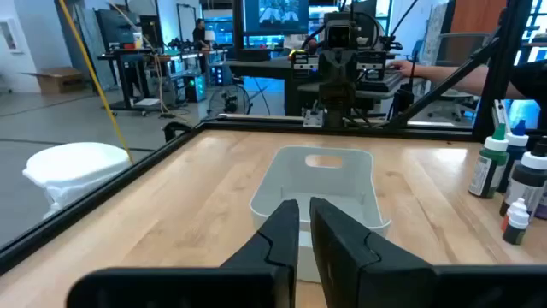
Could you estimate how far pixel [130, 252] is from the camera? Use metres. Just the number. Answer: 0.337
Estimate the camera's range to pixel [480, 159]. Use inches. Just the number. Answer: 16.8
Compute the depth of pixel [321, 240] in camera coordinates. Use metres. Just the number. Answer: 0.088
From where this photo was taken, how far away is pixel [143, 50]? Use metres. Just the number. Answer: 3.715
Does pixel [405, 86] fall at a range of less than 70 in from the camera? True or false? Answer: True
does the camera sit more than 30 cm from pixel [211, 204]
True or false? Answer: True
